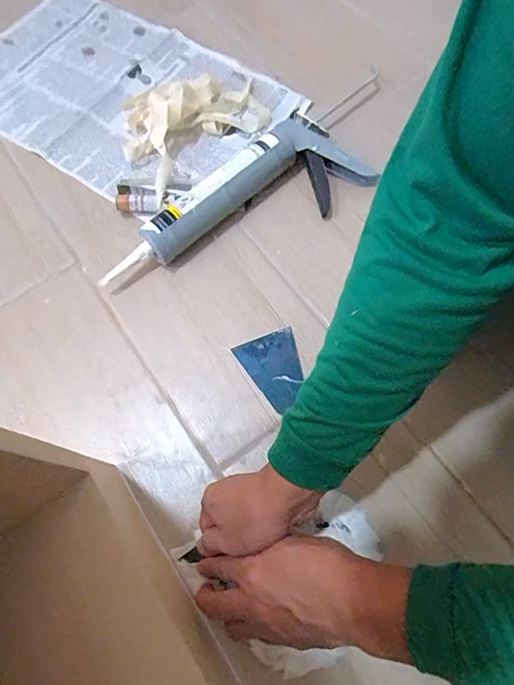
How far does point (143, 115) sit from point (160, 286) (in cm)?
27.5

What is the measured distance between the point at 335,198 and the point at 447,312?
0.35 meters

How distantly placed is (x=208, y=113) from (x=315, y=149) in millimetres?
171

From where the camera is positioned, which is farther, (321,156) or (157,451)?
(321,156)

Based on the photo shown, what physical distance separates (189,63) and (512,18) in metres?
0.64

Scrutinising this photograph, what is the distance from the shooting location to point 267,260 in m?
0.58

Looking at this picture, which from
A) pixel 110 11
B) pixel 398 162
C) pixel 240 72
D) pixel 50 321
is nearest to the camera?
pixel 398 162

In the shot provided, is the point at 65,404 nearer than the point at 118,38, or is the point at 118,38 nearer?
the point at 65,404

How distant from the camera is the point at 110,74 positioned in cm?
72.1

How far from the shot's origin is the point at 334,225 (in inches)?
23.58

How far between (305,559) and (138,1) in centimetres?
100.1

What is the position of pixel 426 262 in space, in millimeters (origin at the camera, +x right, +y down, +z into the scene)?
(112, -53, 300)

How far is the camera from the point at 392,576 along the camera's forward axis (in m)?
0.31

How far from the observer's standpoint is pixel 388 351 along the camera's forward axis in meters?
0.32

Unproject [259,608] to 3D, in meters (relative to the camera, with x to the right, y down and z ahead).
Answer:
(0.002, 0.210, 0.358)

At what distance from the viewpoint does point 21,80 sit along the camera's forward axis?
0.74 meters

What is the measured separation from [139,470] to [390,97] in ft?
2.05

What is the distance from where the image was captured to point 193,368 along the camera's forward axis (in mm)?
540

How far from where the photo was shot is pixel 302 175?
635mm

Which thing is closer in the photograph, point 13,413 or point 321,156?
point 13,413

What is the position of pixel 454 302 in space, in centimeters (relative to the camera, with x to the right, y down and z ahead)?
(13.3, -2.7, 30.4)

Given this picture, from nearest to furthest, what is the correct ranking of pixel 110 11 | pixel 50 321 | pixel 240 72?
pixel 50 321
pixel 240 72
pixel 110 11

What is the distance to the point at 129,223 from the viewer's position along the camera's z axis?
1.995 ft
